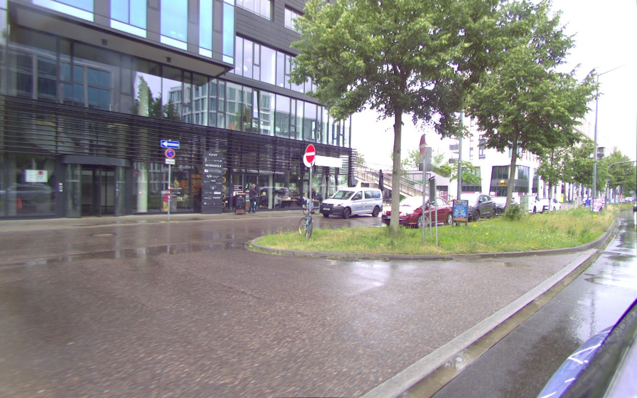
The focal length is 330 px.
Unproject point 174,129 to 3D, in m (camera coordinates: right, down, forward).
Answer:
(-7.77, -3.52, 18.28)

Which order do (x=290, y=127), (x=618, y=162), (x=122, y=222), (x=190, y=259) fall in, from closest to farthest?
1. (x=122, y=222)
2. (x=190, y=259)
3. (x=290, y=127)
4. (x=618, y=162)

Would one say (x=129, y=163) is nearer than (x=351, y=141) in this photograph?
Yes

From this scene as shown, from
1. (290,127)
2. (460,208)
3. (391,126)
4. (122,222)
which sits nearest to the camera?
(391,126)

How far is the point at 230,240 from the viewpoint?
10215 millimetres

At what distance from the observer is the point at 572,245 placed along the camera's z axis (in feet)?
29.9

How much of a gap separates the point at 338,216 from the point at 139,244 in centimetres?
1284

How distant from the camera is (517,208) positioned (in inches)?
638

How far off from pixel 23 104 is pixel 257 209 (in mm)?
12735

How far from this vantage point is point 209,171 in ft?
62.7

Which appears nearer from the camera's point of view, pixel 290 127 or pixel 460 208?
pixel 460 208

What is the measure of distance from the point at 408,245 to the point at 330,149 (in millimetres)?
18077

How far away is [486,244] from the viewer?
28.6 ft

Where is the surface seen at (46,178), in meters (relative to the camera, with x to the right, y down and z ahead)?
(-11.97, -0.72, 14.75)

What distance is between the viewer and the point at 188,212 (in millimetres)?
18960

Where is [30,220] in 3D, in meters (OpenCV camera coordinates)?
(-11.99, 1.02, 13.90)

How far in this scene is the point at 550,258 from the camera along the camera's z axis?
7.86m

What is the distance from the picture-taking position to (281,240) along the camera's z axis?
9.45 metres

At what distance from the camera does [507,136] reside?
1742 cm

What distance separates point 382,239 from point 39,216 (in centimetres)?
1498

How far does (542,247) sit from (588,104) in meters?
11.9

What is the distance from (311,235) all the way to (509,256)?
16.7 ft

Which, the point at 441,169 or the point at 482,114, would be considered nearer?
the point at 482,114
